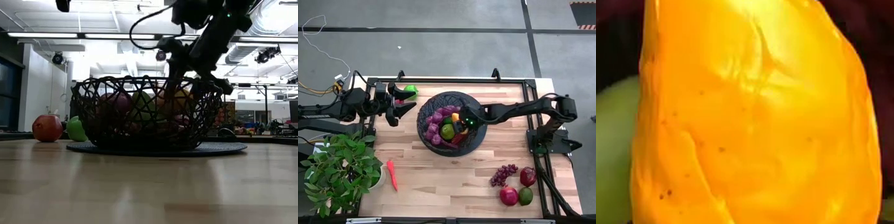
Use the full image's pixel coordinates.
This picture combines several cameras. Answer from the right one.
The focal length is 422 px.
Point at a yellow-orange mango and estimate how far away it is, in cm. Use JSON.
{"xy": [759, 163], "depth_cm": 7.6}
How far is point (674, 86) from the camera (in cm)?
7.8
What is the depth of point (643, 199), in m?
0.082
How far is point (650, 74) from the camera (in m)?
0.081
